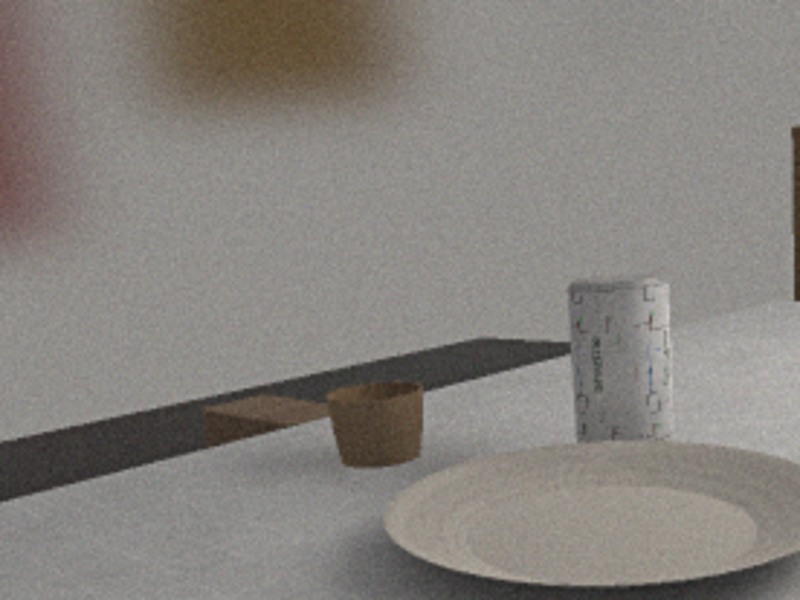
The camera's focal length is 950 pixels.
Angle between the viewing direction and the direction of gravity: 85°
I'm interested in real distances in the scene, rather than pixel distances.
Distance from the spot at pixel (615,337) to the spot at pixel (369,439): 18.7 centimeters
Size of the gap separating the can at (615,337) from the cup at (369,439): 11.1 centimeters
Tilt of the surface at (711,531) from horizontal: 0°
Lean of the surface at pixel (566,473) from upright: 68°
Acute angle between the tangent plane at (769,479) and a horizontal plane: 24°
